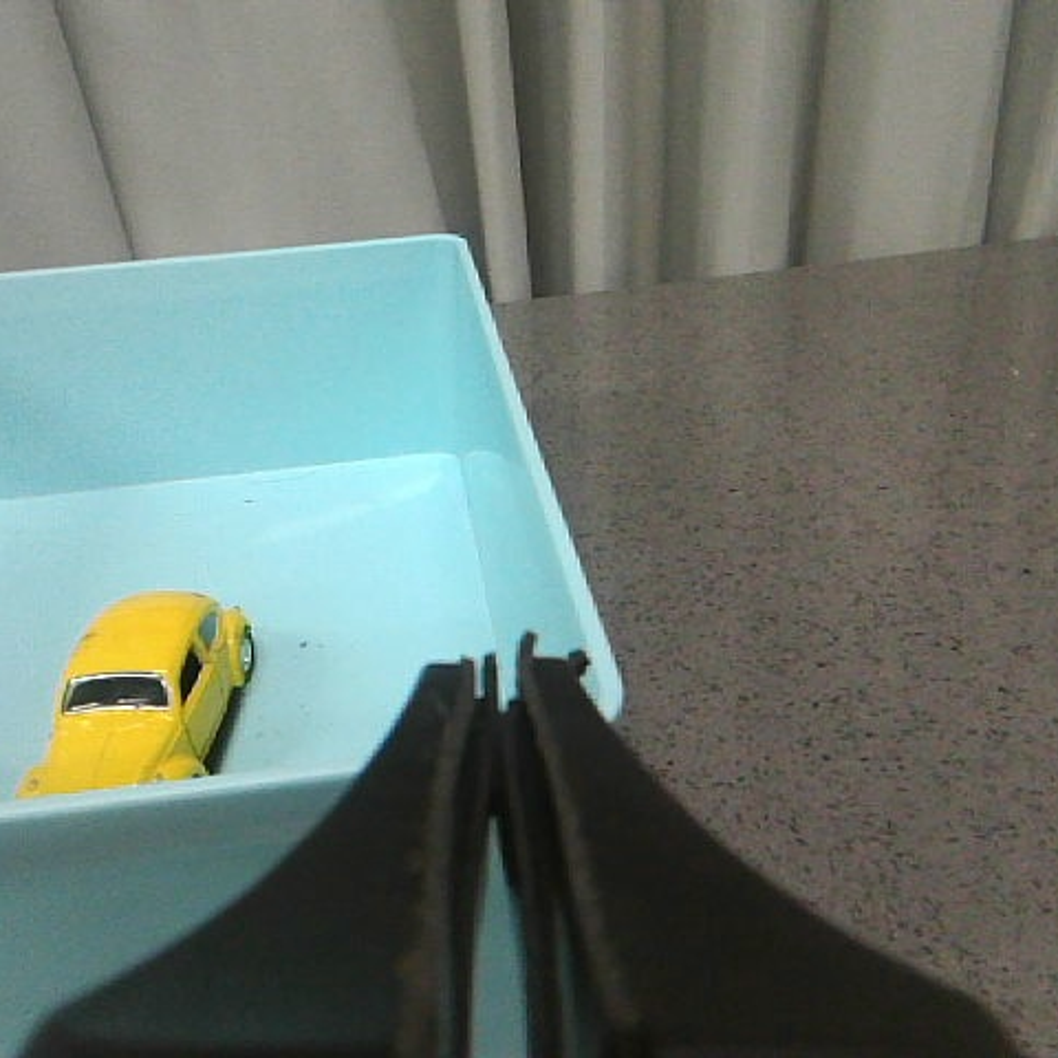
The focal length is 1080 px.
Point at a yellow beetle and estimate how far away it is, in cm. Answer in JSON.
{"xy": [155, 671], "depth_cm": 30.6}
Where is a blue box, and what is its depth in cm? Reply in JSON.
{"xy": [283, 430], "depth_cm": 48.0}
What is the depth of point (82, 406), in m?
0.463
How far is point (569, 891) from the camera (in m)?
0.072
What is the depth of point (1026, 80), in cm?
66.5
